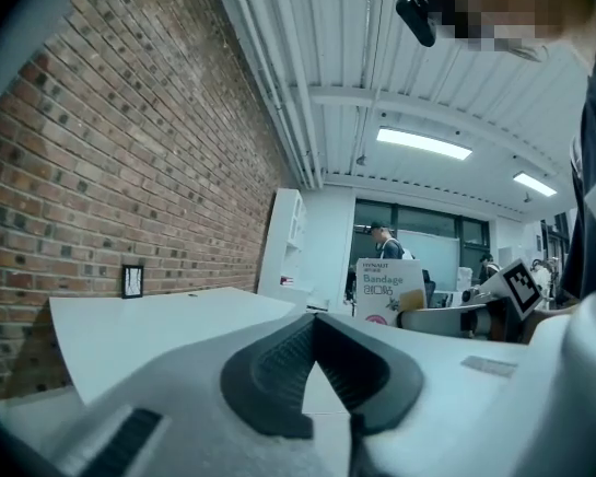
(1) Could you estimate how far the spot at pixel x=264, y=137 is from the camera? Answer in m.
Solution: 1.606 meters
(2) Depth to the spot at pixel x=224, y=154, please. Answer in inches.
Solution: 43.5 inches
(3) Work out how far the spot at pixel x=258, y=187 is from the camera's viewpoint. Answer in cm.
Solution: 171.1 centimeters
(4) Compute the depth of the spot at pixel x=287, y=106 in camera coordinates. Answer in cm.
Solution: 142.5 centimeters
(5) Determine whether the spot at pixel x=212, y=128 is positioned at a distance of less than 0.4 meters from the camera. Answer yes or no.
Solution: No
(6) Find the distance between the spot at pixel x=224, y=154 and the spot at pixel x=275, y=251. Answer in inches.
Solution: 45.3 inches
